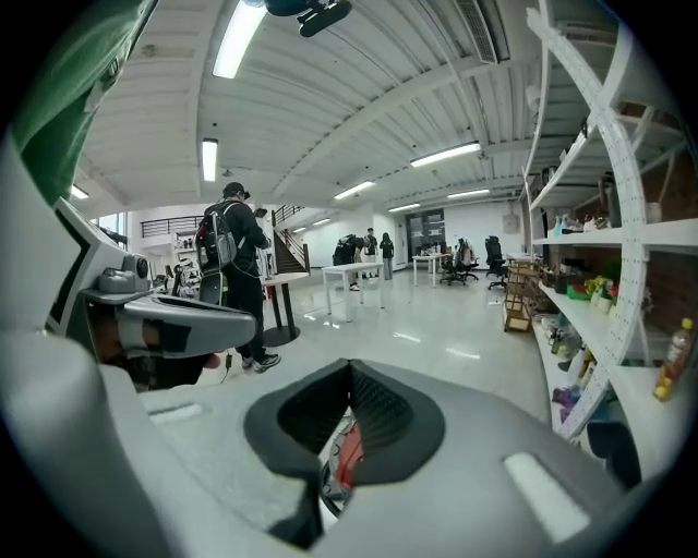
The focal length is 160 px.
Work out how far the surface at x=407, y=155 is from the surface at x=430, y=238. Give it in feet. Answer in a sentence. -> Between the surface at x=407, y=155 and the surface at x=430, y=238, the distance is 11.5 feet.
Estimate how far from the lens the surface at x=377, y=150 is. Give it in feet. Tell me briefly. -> The scene depth at the surface at x=377, y=150 is 8.4 feet.
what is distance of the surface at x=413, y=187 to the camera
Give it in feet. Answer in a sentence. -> The surface at x=413, y=187 appears at a camera distance of 14.4 feet.
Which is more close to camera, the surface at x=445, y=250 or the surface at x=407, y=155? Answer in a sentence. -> Of the surface at x=407, y=155 and the surface at x=445, y=250, the one nearer the lens is the surface at x=407, y=155.
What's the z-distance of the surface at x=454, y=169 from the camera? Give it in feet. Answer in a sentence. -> The camera sees the surface at x=454, y=169 at a depth of 10.1 feet.
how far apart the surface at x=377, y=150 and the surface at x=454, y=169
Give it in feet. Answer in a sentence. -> A string stretched from the surface at x=377, y=150 to the surface at x=454, y=169 would measure 6.6 feet.
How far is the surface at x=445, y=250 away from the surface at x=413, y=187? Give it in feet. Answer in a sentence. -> The estimated distance from the surface at x=413, y=187 to the surface at x=445, y=250 is 6.8 feet.
